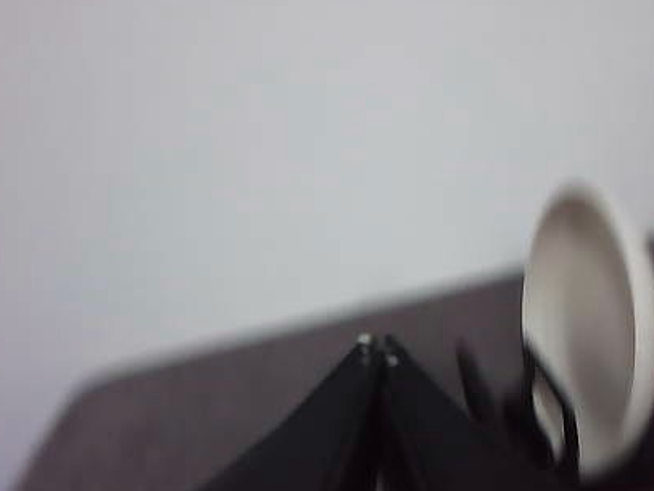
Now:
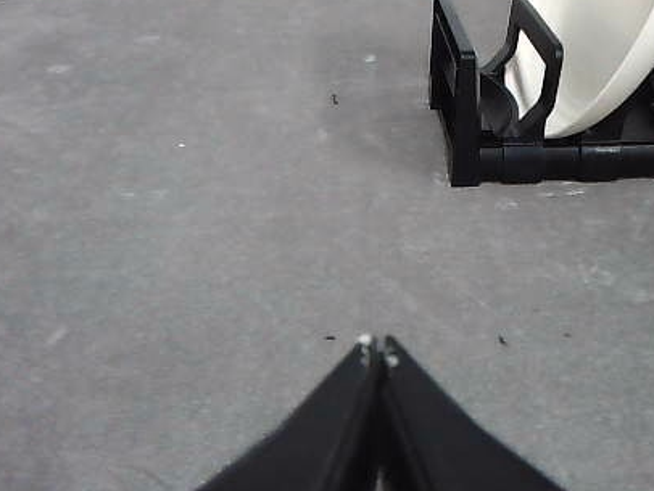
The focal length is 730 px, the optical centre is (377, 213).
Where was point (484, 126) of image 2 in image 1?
hidden
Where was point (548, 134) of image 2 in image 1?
[582, 473]
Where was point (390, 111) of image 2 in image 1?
hidden
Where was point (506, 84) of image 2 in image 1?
[537, 406]
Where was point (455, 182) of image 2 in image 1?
out of view
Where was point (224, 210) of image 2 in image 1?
out of view
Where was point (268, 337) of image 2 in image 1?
out of view
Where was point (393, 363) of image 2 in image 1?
on the gripper
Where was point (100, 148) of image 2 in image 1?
out of view
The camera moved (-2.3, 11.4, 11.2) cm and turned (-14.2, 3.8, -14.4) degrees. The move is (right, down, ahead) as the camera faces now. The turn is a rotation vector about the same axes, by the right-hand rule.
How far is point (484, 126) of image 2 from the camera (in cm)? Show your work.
Same point in image 1: hidden, so can't triangulate
Depth by eye ≈ 42.5 cm
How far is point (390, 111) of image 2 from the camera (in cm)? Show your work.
Same point in image 1: hidden, so can't triangulate
Depth by eye ≈ 49.2 cm
